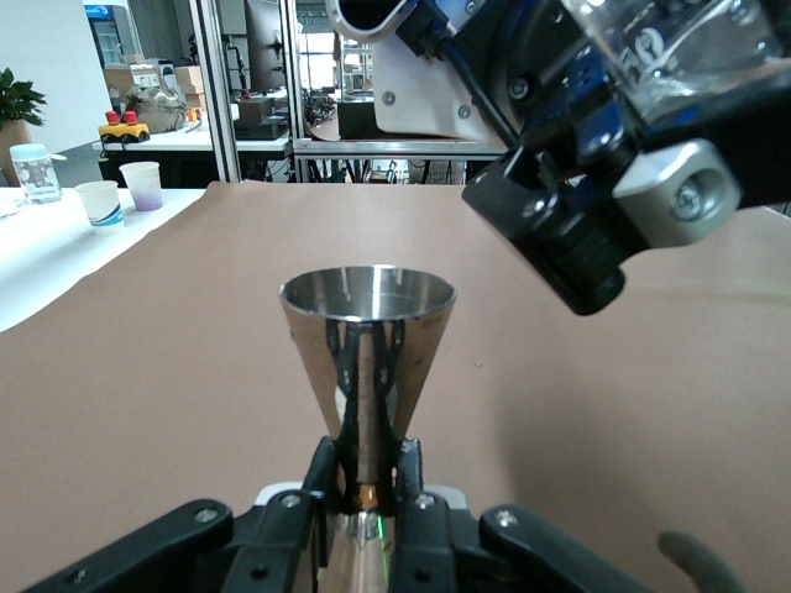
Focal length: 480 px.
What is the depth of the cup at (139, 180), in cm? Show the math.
Real span ~ 9.7 cm
Edge pixels: (138, 162), (143, 210)
Span in pixels = sqrt((143 - 138)**2 + (210 - 162)**2) = 48 px
Distance from the camera = focal length * real span / span in pixels = 480 * 9.7 / 48 = 97.0 cm
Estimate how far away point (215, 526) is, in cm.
10.8
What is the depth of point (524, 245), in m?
0.163
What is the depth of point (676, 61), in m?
0.155
